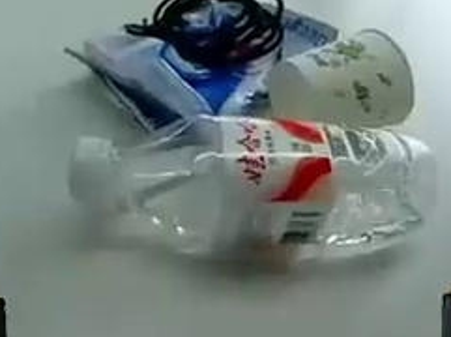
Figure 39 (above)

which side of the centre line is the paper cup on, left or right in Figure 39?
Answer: right
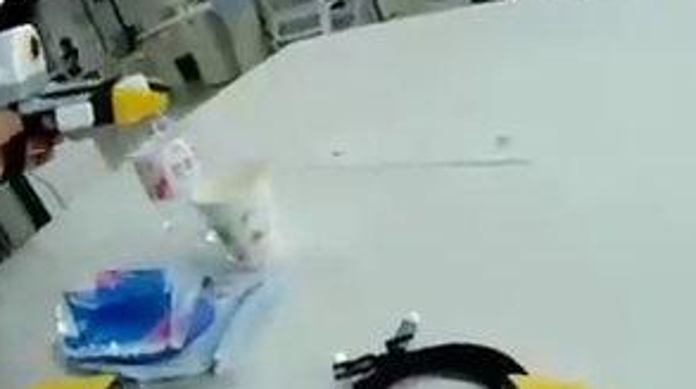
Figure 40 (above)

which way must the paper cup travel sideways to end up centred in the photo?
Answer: right
